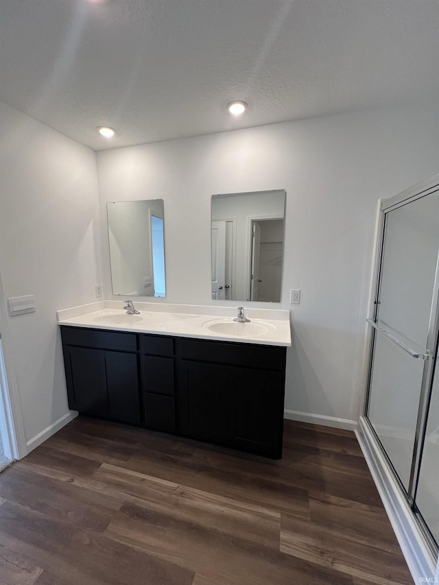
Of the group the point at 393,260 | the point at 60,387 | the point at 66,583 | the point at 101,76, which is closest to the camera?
the point at 66,583

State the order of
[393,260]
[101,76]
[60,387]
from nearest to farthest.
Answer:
[101,76], [393,260], [60,387]

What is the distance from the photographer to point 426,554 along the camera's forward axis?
104cm

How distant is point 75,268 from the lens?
2158 mm

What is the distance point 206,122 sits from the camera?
185 cm

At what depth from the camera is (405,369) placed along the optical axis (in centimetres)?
164

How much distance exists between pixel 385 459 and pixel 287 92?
93.2 inches

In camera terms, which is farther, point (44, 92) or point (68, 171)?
point (68, 171)

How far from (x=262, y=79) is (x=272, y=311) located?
60.2 inches

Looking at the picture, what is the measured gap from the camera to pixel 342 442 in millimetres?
1884

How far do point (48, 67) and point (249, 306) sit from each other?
1.95 metres

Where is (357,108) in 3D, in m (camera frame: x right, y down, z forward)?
(0.96, -1.28, 1.69)

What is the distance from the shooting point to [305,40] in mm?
1170

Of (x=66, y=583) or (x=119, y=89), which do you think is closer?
(x=66, y=583)

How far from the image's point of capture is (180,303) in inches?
90.1

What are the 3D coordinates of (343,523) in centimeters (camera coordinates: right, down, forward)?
(66, 122, 130)

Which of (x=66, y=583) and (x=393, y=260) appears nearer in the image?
(x=66, y=583)

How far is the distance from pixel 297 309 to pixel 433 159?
1350 millimetres

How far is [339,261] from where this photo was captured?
188 cm

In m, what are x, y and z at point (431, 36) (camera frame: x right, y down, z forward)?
(0.98, -1.19, 1.13)

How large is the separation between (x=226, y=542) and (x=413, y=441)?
3.95 feet

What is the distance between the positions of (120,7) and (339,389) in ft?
8.52

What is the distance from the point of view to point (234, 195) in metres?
2.02
